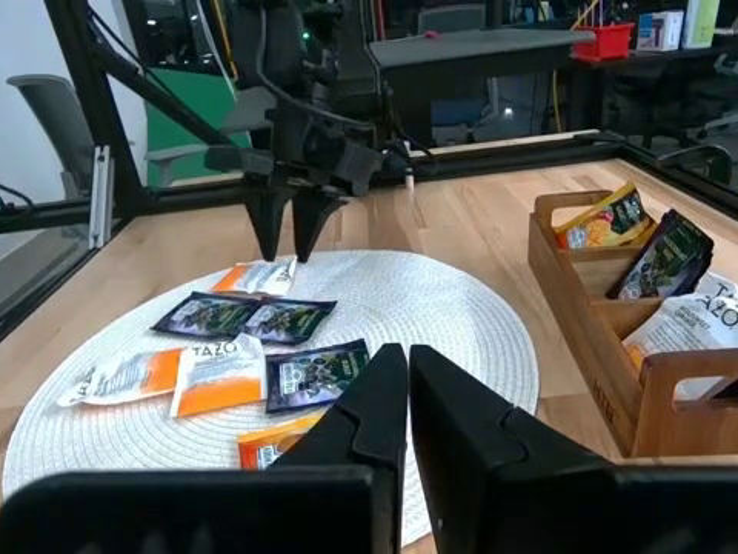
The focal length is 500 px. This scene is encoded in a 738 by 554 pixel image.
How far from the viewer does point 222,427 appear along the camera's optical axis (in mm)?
323

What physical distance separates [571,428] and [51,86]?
2.19 m

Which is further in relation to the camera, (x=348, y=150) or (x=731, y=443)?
(x=348, y=150)

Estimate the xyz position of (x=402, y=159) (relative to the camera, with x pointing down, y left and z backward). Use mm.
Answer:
(-177, -49, -751)

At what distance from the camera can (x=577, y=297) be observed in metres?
0.34

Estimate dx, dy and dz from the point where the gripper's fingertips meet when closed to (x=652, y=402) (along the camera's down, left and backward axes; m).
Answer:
(0.043, -0.132, -0.138)

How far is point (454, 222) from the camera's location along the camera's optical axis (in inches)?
23.14

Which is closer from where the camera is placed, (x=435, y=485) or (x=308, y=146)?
(x=435, y=485)

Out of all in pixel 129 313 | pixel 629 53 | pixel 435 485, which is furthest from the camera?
pixel 629 53

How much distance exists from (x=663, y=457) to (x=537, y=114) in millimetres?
3081

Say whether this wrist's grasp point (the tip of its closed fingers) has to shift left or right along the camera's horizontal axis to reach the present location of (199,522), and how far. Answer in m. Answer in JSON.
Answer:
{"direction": "left", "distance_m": 0.021}

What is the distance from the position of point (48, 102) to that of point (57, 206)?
145.8 centimetres

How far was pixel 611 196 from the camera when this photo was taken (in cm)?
43.8

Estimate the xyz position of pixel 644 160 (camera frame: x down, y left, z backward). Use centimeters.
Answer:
(-16.0, -38.0, -68.8)

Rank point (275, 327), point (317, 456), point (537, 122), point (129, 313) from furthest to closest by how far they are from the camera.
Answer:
point (537, 122) > point (129, 313) > point (275, 327) > point (317, 456)

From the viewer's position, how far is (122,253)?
62.5 centimetres

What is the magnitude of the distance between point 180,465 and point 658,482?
311 millimetres

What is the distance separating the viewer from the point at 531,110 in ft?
9.86

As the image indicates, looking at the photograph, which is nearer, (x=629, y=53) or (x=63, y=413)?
(x=63, y=413)

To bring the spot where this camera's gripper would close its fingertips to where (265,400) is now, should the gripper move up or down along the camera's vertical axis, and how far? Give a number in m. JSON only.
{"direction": "down", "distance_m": 0.066}

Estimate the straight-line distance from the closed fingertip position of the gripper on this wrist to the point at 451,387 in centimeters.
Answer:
2.8

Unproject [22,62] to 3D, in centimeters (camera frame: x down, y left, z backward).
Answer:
(-103.4, 167.3, -235.8)

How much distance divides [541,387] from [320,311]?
19.4 centimetres

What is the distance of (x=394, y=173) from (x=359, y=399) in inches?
26.96

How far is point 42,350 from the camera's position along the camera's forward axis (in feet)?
1.43

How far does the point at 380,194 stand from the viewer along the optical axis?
28.00 inches

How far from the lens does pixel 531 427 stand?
0.221ft
